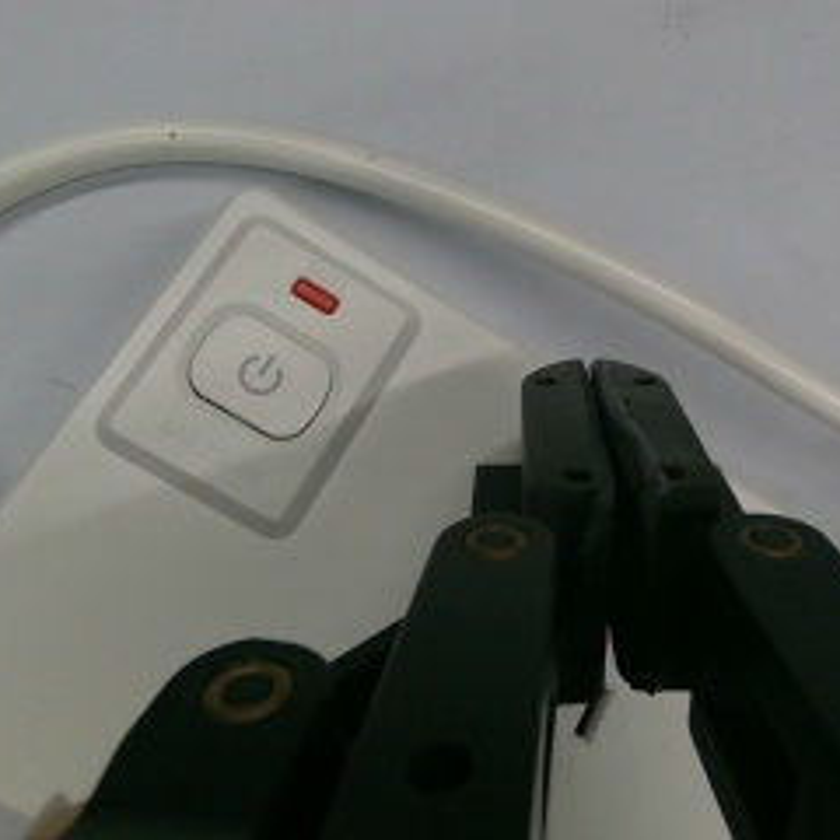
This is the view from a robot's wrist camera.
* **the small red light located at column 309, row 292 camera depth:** 0.108 m
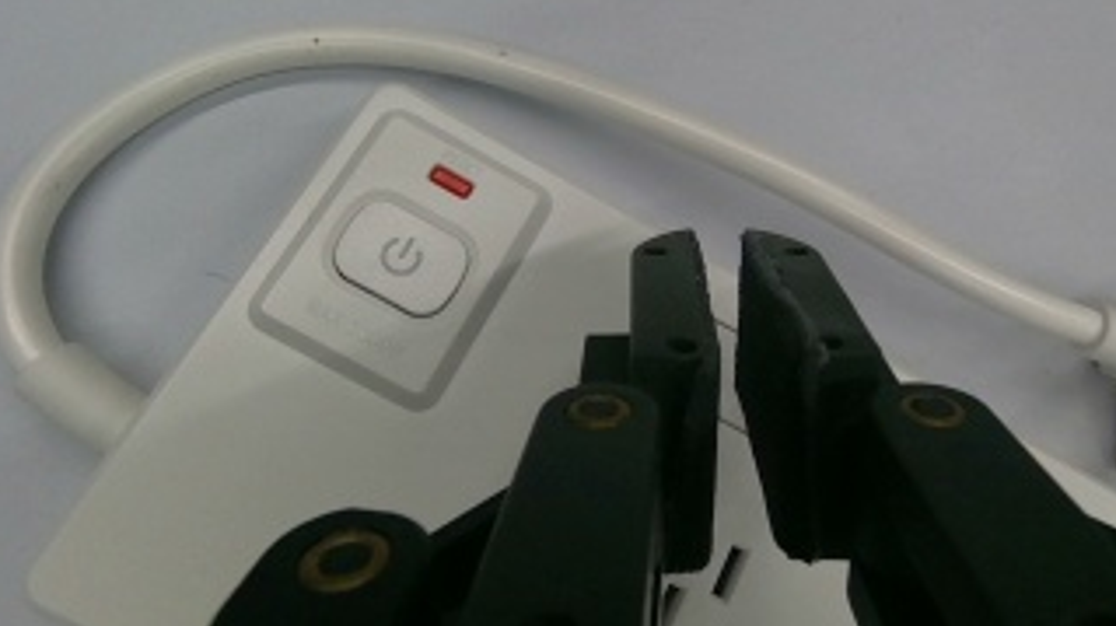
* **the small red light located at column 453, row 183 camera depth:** 0.115 m
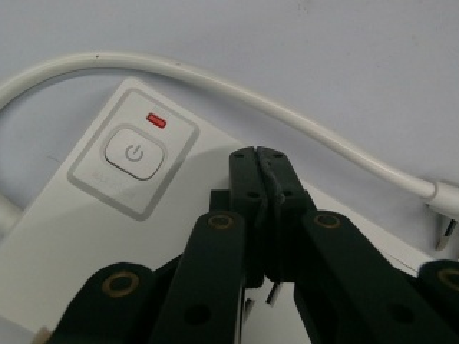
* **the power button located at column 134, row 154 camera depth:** 0.103 m
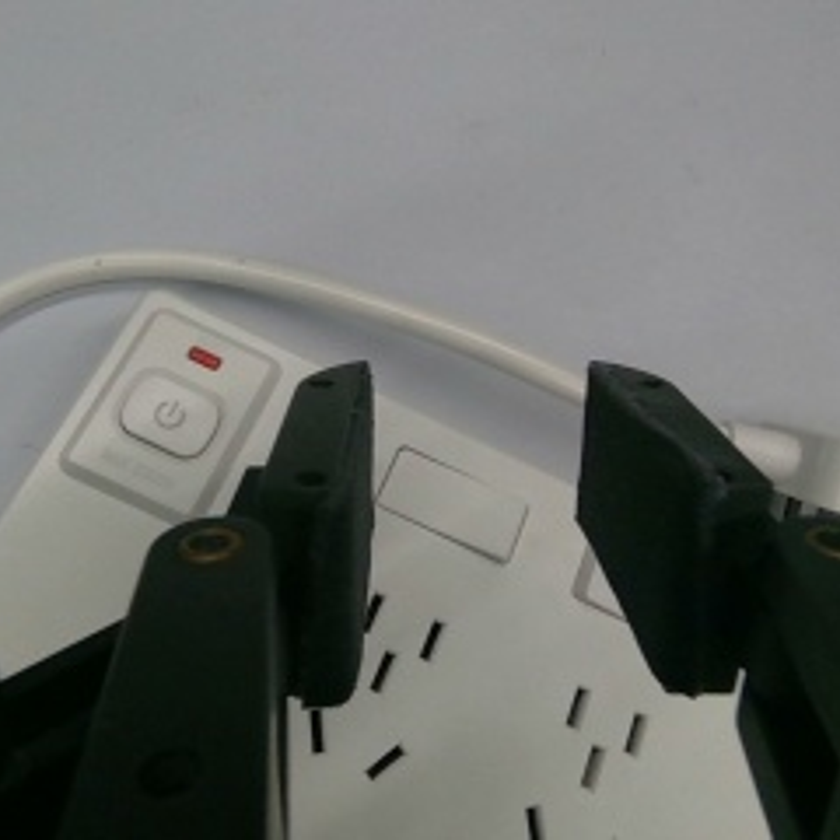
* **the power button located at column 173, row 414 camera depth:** 0.148 m
